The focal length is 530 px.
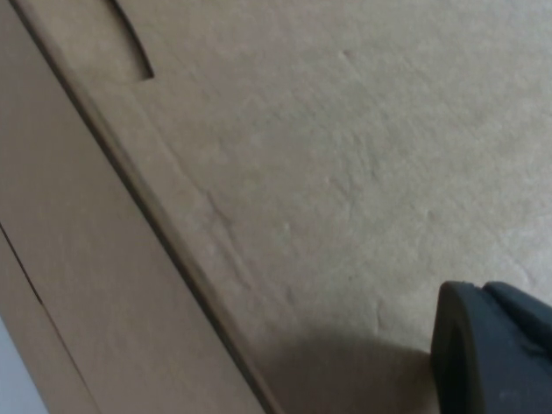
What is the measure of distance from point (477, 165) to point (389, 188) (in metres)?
0.04

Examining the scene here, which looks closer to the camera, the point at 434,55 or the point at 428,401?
the point at 428,401

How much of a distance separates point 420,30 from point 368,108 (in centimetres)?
5.5

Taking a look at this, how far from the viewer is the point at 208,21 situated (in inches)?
6.11

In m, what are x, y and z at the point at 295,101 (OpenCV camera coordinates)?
(0.006, -0.030, 0.151)

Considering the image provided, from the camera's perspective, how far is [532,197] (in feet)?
0.55

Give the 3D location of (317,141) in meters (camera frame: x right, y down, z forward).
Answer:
(0.011, -0.018, 0.145)

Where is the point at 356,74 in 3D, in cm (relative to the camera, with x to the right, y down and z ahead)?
(2.5, -4.2, 16.8)

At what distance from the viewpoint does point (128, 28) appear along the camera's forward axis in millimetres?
142

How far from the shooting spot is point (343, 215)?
0.441ft

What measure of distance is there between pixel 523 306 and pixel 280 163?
65mm

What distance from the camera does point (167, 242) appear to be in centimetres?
11.6

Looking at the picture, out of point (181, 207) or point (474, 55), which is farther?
point (474, 55)

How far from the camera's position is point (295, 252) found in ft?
0.40

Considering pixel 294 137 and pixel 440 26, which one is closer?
pixel 294 137

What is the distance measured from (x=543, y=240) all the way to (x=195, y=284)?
10.6 centimetres

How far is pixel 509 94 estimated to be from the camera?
0.644 feet

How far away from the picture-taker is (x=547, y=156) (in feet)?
0.60

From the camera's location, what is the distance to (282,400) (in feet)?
0.34

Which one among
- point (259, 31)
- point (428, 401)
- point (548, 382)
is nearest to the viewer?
point (548, 382)

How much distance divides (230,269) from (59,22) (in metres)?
0.08

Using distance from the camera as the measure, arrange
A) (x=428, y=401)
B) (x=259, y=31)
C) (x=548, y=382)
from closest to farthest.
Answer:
(x=548, y=382) → (x=428, y=401) → (x=259, y=31)

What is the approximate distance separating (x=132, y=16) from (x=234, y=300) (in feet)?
0.28
